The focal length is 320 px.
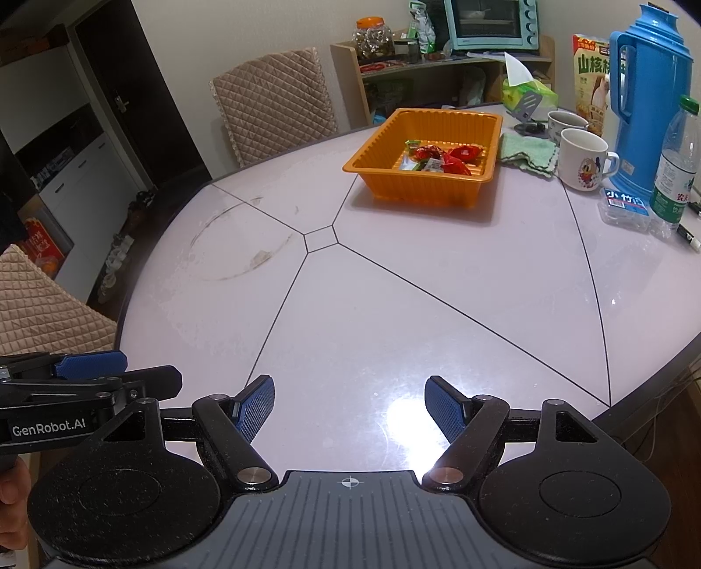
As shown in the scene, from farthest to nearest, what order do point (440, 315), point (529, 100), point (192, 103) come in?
point (192, 103) > point (529, 100) > point (440, 315)

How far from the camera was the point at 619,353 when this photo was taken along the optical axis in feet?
0.843

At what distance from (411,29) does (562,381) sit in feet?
4.877

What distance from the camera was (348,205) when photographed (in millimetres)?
508

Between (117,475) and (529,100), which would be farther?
(529,100)

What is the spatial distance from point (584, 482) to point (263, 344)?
35.7cm

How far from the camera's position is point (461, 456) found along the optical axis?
0.063 meters

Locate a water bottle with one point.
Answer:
(673,166)

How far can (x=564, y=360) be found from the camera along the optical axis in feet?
0.900

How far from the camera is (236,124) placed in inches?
43.30

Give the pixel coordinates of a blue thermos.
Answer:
(644, 104)

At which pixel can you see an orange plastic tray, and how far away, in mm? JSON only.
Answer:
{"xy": [376, 186], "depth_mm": 475}

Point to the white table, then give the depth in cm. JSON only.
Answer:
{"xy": [394, 315], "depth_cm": 35.6}

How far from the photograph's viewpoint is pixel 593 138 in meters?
0.377

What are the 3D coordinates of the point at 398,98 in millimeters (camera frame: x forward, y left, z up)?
(1321, -227, 964)

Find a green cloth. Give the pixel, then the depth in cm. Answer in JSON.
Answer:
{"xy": [525, 153], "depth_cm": 45.2}

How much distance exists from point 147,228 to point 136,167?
87.7 centimetres

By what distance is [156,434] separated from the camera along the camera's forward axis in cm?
6.4

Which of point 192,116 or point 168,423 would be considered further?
point 192,116

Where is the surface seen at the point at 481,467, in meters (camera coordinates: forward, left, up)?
(0.062, -0.029, -0.037)

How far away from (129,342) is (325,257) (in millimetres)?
339

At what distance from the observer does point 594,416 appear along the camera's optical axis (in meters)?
0.231
